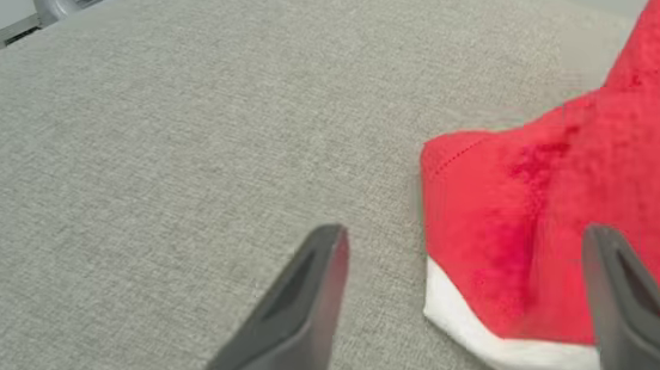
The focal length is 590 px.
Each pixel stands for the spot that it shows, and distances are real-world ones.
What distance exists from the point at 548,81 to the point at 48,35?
0.879 feet

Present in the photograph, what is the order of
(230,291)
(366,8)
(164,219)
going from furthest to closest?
(366,8)
(164,219)
(230,291)

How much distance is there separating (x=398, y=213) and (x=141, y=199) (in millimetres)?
95

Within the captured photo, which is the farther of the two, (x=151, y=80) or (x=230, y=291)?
(x=151, y=80)

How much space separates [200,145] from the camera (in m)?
0.256

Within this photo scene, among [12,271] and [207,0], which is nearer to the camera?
[12,271]

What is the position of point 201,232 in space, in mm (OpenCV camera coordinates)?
(-45, 17, 220)

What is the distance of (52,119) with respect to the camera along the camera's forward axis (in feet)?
0.899

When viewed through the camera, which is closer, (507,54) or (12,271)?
(12,271)

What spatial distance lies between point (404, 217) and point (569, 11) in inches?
9.50

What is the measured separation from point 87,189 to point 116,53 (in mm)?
107

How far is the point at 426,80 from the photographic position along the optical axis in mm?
293

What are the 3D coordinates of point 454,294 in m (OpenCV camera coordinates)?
(0.041, 0.036, 0.189)

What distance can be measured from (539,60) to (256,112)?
157 mm

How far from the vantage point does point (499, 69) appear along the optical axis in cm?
30.3

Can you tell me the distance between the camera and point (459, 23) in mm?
346

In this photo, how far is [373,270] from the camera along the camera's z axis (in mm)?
204

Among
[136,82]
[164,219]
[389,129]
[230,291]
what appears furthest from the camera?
[136,82]

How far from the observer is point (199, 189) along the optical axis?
0.776 ft

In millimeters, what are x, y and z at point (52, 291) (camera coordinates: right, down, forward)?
(-88, 35, 205)

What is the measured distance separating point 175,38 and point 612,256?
285 millimetres

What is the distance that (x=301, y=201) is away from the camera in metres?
0.229

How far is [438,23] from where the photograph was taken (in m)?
0.345
